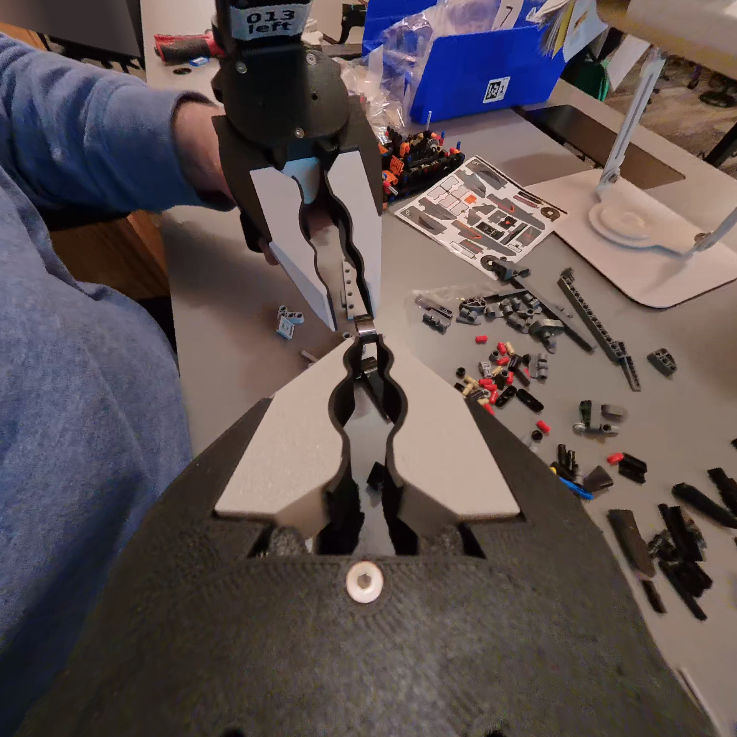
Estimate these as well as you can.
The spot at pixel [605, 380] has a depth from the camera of 0.269 metres.
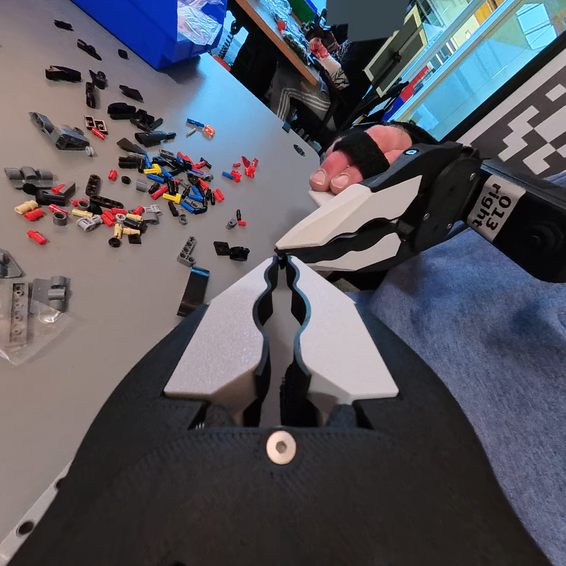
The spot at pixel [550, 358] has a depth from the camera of 0.154 metres.
